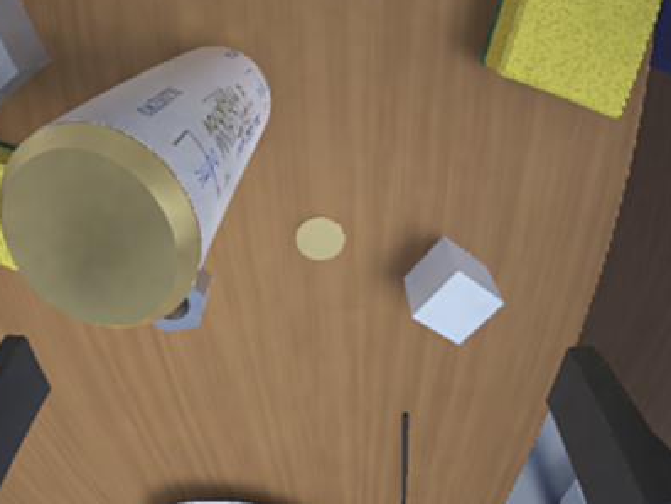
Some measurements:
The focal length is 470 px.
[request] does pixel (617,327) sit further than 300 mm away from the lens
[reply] Yes
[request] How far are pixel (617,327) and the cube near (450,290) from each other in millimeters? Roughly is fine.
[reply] 606
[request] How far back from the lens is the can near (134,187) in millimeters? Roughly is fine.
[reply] 85
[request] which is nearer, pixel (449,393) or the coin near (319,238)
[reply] coin near (319,238)
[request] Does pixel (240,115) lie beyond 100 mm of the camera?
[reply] Yes
